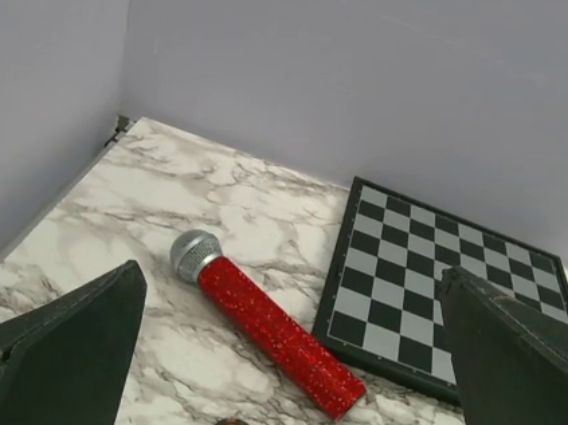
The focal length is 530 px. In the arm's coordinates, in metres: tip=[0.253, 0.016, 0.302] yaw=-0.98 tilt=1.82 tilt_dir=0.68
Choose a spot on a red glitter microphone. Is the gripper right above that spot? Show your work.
Red glitter microphone: pixel (306, 362)
Going straight down, the gripper lands: below the picture
Gap right in the picture ≈ 0.082 m
Gap up in the picture ≈ 0.183 m
Picture right, in the arm's axes = (cos(yaw), sin(yaw)) = (cos(-0.98), sin(-0.98)) = (0.557, -0.830)
Picture up, in the arm's axes = (-sin(yaw), cos(yaw)) = (0.830, 0.557)
Move = gap right * picture right + gap up * picture up = 0.082 * (0.557, -0.830) + 0.183 * (0.830, 0.557) = (0.198, 0.034) m
Target = tip + move = (0.253, 0.016) + (0.198, 0.034) = (0.451, 0.050) m
Length of the move = sqrt(0.198^2 + 0.034^2) = 0.201 m
Lined up (within 0.02 m)? 0.201 >= 0.02, so no
